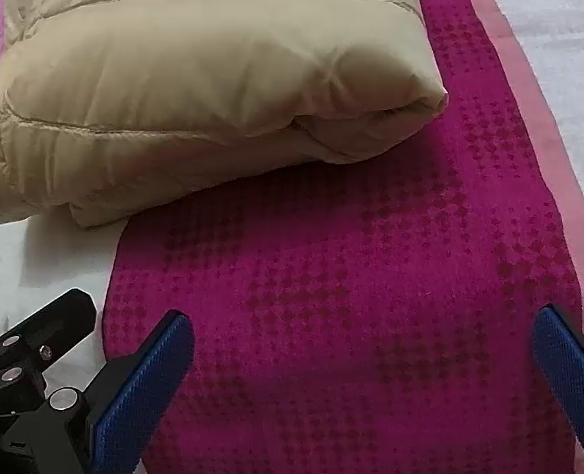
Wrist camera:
Q: Let me know whether the surface at (368, 321) is farther from the camera than 8 cm. Yes or no?
A: Yes.
Q: Distance of the surface at (536, 222) from camera < 20 cm? Yes or no?
A: Yes.
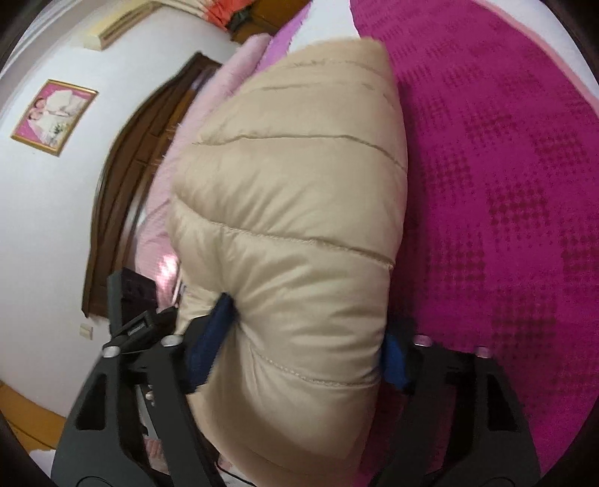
Q: Let me know whether the surface at (299, 240) is farther from the camera than 5.2 cm. Yes or no?
A: Yes.
Q: Distance of the surface at (325, 184) from camera < 4 cm? Yes or no?
A: No.
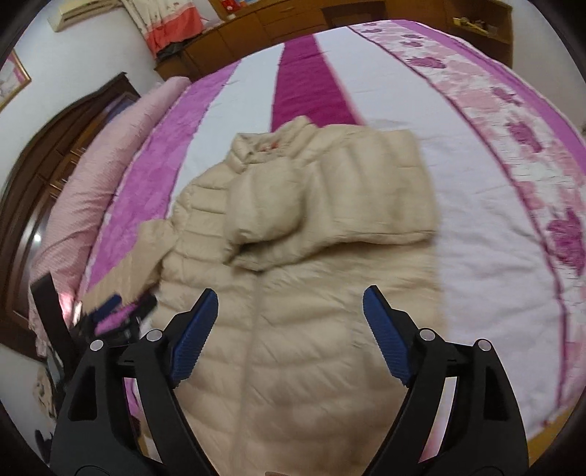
Q: Let me know whether the surface at (164, 350) is farther from the camera than 10 cm. Yes or no?
A: No.
Q: Distance of the surface at (240, 383) from camera < 30 cm? Yes or no?
A: Yes.
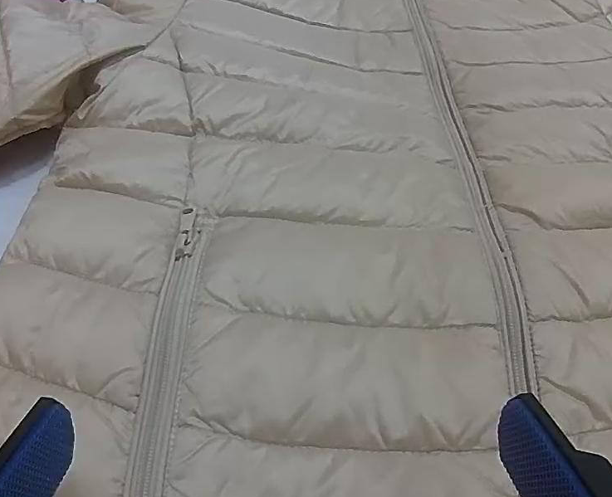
Q: Let me know whether the surface at (544, 204) is farther from the camera than 10 cm. Yes or no?
A: Yes.
Q: Distance of the surface at (469, 341) from camera < 41 cm? Yes or no?
A: Yes.
